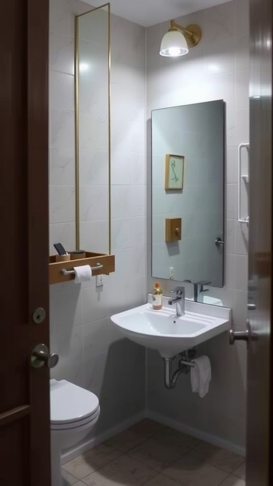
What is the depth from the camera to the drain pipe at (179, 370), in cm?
279.1
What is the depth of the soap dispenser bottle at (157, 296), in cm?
298.0
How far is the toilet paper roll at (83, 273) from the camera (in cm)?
237.3
